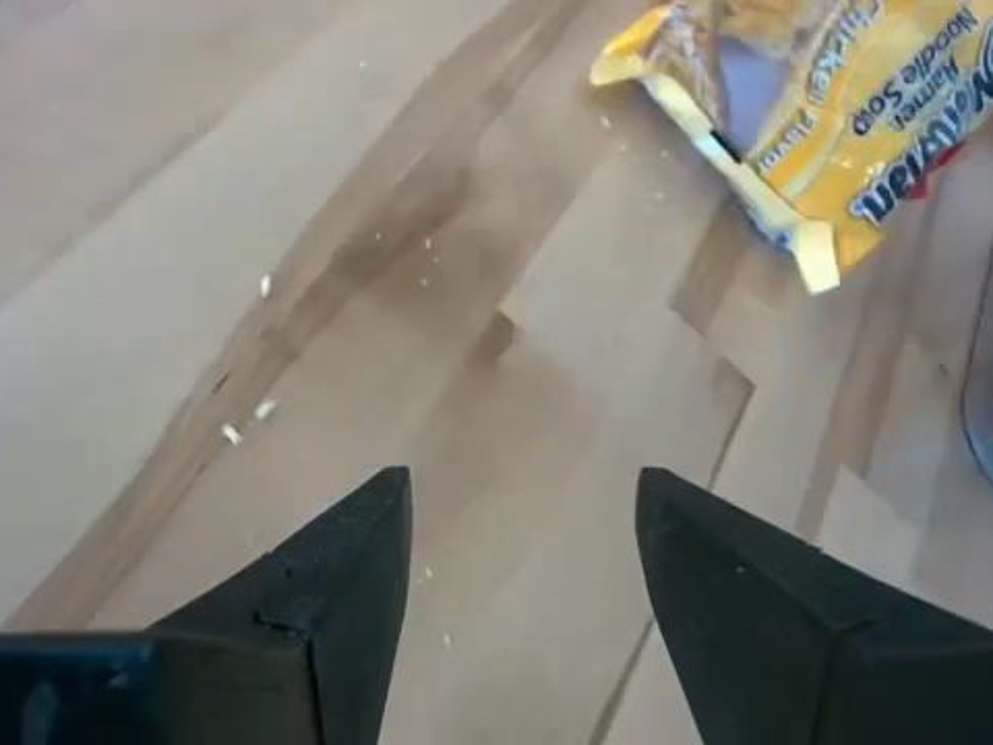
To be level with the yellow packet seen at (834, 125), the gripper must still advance 13.0 centimetres.
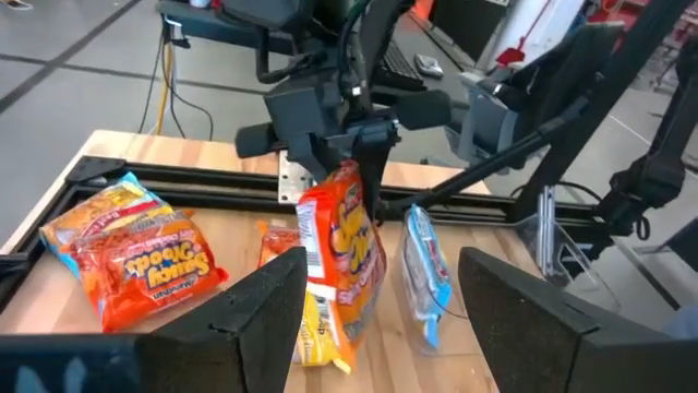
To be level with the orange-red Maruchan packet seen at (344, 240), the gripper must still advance 10.9 centimetres.
